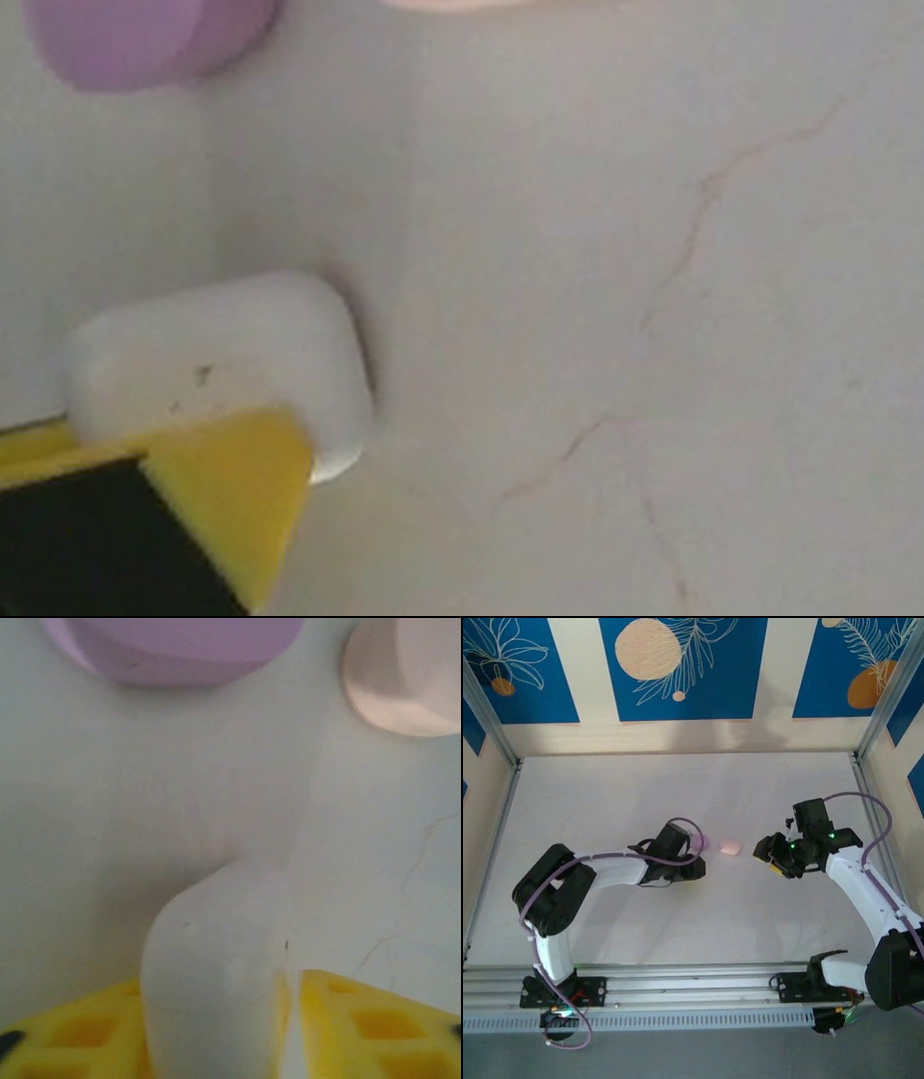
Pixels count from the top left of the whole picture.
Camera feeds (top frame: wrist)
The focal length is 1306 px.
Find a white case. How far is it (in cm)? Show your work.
Position in the image: (223, 366)
Edge pixels: (67, 377), (368, 377)
Span in the image = 368 - 67 = 301 px
Physical span: about 5.9 cm
Depth = focal length * physical span / span in the image = 1306 * 5.9 / 301 = 25.6 cm
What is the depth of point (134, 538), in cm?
22.9
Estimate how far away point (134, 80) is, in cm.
26.4
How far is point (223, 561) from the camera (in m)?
0.241
